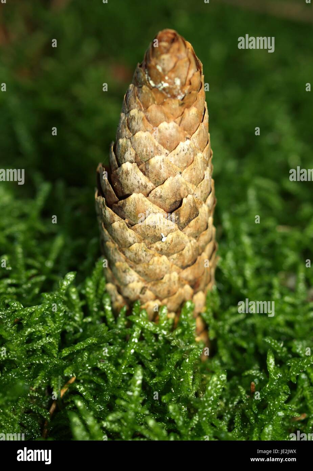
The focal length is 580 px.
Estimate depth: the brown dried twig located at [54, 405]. 17.5 cm
